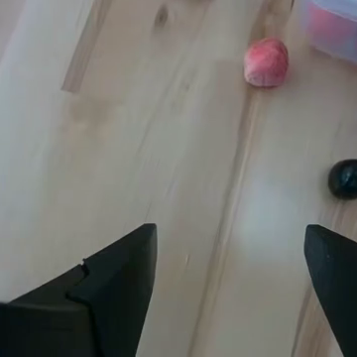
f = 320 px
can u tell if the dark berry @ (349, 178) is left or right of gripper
right
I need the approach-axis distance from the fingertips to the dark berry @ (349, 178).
about 7.4 centimeters
